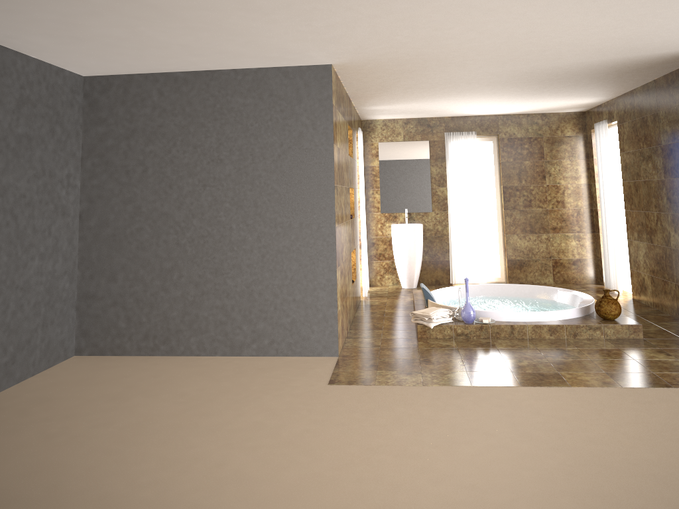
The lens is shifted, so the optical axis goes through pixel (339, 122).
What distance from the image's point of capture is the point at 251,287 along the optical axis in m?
4.93

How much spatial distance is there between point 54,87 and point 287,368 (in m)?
3.03

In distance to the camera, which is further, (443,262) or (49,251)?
(443,262)

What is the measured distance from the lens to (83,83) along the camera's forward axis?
5328mm

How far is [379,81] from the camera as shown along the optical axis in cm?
595

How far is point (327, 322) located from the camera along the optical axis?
4.83 metres

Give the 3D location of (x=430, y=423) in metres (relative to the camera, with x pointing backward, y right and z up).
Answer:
(-3.35, 0.53, -1.76)

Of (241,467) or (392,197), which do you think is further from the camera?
(392,197)

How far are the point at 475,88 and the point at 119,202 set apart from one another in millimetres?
3907

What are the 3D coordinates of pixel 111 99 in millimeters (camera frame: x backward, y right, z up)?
(-5286, -2107, 219)

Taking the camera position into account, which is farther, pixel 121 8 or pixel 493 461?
pixel 121 8

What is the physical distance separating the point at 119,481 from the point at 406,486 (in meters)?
1.37

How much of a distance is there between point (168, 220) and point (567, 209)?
588cm

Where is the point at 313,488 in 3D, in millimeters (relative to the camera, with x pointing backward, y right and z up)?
(-2626, -117, -1678)

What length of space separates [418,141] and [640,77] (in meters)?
3.41

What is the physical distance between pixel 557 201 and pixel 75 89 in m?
6.61

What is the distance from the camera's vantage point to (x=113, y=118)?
5.26 meters

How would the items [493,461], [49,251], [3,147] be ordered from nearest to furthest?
1. [493,461]
2. [3,147]
3. [49,251]

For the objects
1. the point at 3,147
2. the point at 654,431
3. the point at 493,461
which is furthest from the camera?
the point at 3,147

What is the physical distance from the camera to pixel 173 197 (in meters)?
5.11

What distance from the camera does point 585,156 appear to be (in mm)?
8450

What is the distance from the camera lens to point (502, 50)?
188 inches

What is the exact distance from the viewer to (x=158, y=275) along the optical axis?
5.03 meters
